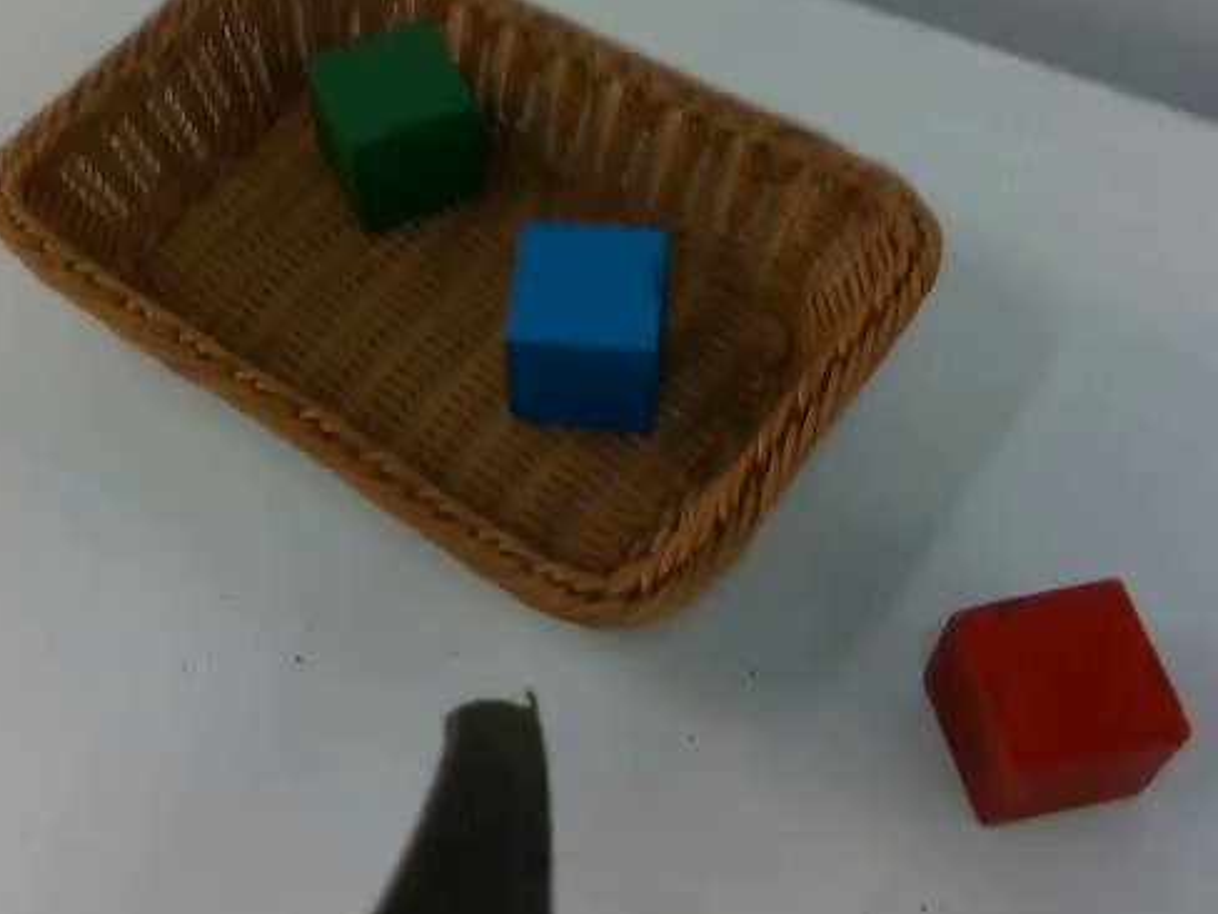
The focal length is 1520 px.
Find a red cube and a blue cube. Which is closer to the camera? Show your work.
Red cube: at (1059, 712), depth ~ 41.9 cm
Blue cube: at (587, 278), depth ~ 49.7 cm
Depths: 41.9 < 49.7
Closer to the camera: red cube
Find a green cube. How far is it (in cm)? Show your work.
Pixel: (395, 103)
Endpoints: (369, 35), (427, 211)
Size in pixels = sqrt((427 - 369)**2 + (211 - 35)**2) = 185 px
Physical size ~ 6.8 cm
Depth = focal length * physical size / size in pixels = 1520 * 6.8 / 185 = 55.9 cm
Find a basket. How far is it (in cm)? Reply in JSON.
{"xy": [165, 196], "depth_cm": 59.0}
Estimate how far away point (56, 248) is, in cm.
51.6
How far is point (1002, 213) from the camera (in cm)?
57.4
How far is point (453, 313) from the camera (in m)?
0.56
